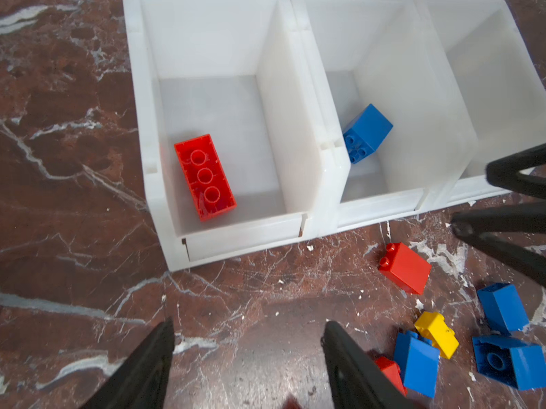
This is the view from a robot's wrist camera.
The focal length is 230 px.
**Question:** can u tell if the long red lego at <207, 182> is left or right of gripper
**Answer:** I'm going with left.

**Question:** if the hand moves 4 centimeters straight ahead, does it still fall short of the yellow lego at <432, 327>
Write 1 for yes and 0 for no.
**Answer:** 1

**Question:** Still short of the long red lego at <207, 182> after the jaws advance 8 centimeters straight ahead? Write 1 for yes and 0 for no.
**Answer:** 1

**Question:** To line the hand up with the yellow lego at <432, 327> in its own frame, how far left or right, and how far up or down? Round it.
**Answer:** Aligning the claw with the yellow lego at <432, 327> in the gripper's frame takes 17 centimeters to the right and 11 centimeters down.

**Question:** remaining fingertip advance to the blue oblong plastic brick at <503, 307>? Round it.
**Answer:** Roughly 10 centimeters.

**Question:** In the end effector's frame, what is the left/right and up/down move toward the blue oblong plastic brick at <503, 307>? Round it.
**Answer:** Move the gripper 26 centimeters to the right and 11 centimeters down.

